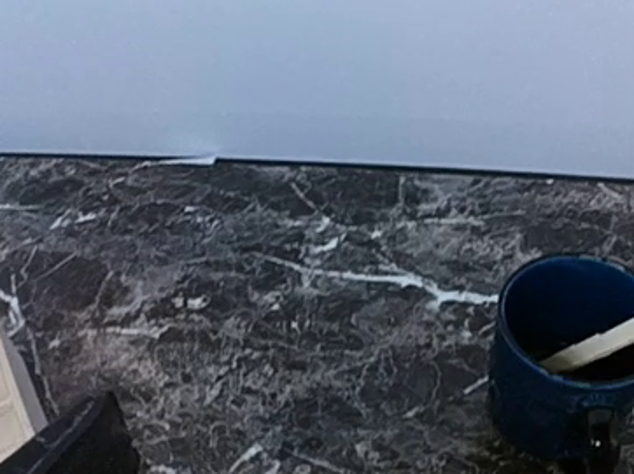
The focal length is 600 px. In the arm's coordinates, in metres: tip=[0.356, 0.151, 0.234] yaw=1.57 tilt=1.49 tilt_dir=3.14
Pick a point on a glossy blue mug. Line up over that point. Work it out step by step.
Glossy blue mug: pixel (542, 408)
Where the gripper would land: below the picture
Gap right in the picture ≈ 0.072 m
Gap up in the picture ≈ 0.109 m
Picture right, in the arm's axes = (cos(yaw), sin(yaw)) = (cos(1.57), sin(1.57)) = (0.001, 1.000)
Picture up, in the arm's axes = (-sin(yaw), cos(yaw)) = (-1.000, 0.001)
Move = gap right × picture right + gap up × picture up = 0.072 × (0.001, 1.000) + 0.109 × (-1.000, 0.001) = (-0.109, 0.072) m
Goal = tip + move = (0.356, 0.151) + (-0.109, 0.072) = (0.247, 0.223) m
Length of the move = √((-0.109)² + 0.072²) = 0.131 m
Lined up already (within 0.02 m)? 0.131 ≥ 0.02, so no
